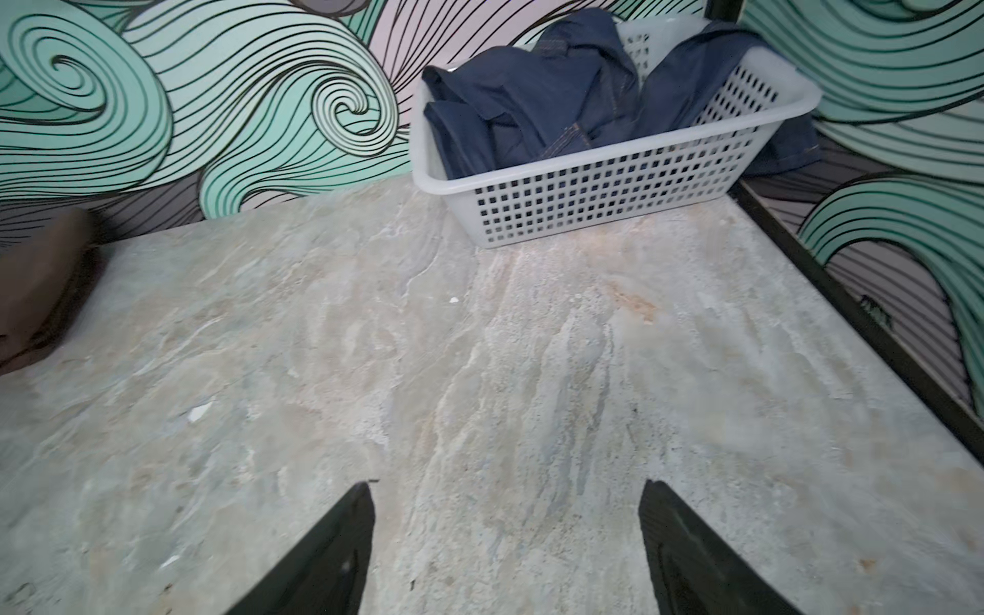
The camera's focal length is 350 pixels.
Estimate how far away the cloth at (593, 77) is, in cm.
34.7
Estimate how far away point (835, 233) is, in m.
0.351
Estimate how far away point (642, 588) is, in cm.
19.8
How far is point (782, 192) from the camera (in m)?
0.401
